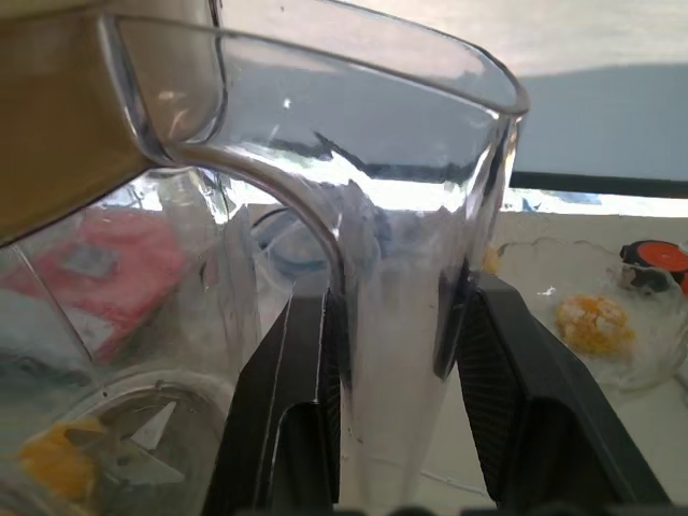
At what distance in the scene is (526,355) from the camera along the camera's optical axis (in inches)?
2.62

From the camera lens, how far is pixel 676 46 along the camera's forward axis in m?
0.53

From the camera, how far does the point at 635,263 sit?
1.308 ft

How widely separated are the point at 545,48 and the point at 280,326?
24.79 inches

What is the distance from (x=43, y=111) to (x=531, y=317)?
9.3cm

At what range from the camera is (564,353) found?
0.07 m

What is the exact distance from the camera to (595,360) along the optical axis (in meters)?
0.35

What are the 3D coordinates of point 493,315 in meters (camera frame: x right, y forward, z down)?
(0.027, 0.073, 0.010)

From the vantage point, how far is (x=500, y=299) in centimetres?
7.6

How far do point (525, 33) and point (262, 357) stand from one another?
628 millimetres

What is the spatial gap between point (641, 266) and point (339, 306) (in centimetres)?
43.9

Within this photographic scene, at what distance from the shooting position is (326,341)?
0.07 m

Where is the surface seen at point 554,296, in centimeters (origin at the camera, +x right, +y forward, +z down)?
(20.2, 39.3, 3.6)

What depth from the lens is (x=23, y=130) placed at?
0.07 metres

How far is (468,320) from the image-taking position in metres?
0.08

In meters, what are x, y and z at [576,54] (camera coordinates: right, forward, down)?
(0.316, 0.552, -0.270)
